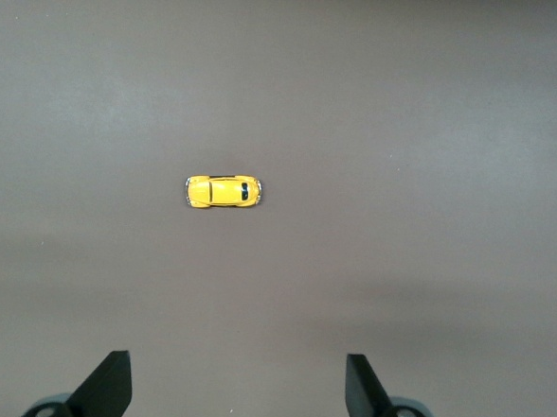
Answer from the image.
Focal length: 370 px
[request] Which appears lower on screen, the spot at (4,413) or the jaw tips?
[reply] the spot at (4,413)
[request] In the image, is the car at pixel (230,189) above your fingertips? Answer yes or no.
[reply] yes
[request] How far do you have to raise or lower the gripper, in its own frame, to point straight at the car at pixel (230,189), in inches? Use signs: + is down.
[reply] -2.9
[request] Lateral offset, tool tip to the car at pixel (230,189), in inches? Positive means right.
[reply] -1.4
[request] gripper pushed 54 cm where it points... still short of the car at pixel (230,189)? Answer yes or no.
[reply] no
